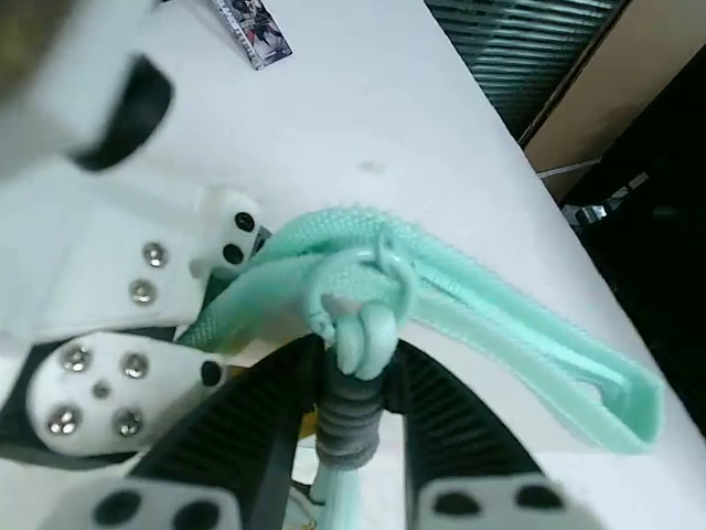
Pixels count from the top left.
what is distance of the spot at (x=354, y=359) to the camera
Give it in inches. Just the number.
4.6
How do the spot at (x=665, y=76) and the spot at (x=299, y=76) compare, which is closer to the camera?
spot at (x=299, y=76)
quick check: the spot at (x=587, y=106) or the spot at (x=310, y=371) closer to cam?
spot at (x=310, y=371)
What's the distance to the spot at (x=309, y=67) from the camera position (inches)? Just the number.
19.6
